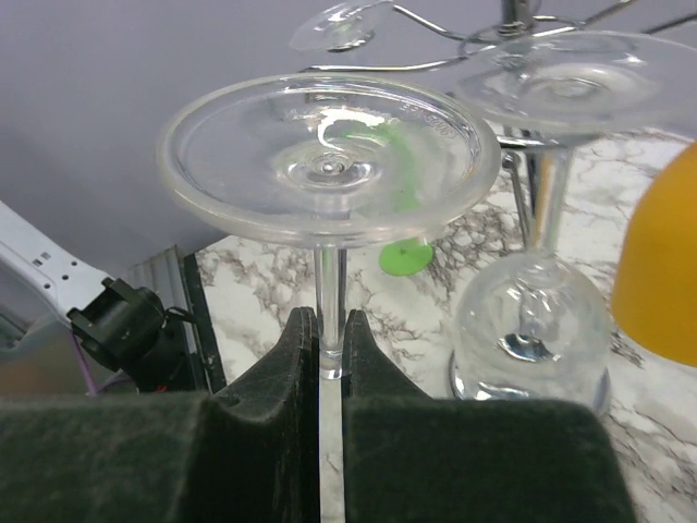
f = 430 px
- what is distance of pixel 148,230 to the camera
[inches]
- 29.5 inches.
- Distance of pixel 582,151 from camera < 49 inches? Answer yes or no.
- Yes.
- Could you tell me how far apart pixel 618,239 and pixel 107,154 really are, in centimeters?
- 72.6 centimeters.
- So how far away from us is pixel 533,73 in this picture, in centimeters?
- 13.6 centimeters.
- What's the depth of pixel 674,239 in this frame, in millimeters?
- 193 millimeters.
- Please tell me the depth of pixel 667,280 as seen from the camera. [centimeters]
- 19.9 centimeters.
